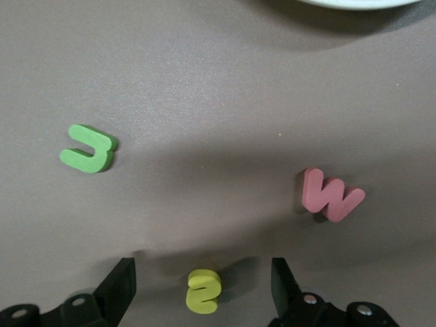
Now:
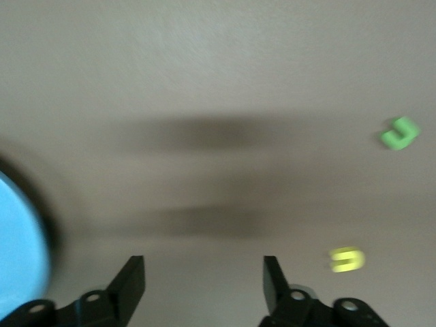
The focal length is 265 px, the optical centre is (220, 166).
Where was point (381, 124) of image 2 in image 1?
[65, 141]
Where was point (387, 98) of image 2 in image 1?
[55, 101]
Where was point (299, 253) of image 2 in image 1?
out of view
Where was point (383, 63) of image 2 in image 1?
[24, 54]
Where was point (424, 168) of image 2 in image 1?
[166, 190]
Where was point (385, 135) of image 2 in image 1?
[63, 156]
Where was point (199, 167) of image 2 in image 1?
out of view
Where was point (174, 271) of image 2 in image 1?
out of view
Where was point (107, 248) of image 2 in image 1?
out of view
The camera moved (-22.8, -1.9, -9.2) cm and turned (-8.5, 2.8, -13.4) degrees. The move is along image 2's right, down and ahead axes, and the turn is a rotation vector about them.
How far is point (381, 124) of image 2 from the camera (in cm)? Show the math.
In image 1: (65, 141)
Lens distortion: small
Without the rotation = (65, 141) rotated by (8.5, -2.8, 13.4) degrees = (57, 60)
Parallax in x = 57 - 381 = -324 px
Pixels from centre = 57 - 220 = -163 px
Depth = (focal length · move right - pixels from centre · move ahead) / parallax = (265 · (-22.8) - (-163) · (-9.2)) / (-324) = (-6042 - 1499.6) / (-324) = -7541.6 / (-324) = 23.3 cm
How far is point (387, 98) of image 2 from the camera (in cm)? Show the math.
In image 1: (55, 101)
Lens distortion: small
Without the rotation = (55, 101) rotated by (8.5, -2.8, 13.4) degrees = (52, 12)
Parallax in x = 52 - 387 = -335 px
Pixels from centre = 52 - 220 = -168 px
Depth = (focal length · move right - pixels from centre · move ahead) / parallax = (265 · (-22.8) - (-168) · (-9.2)) / (-335) = (-6042 - 1545.6) / (-335) = -7587.6 / (-335) = 22.6 cm
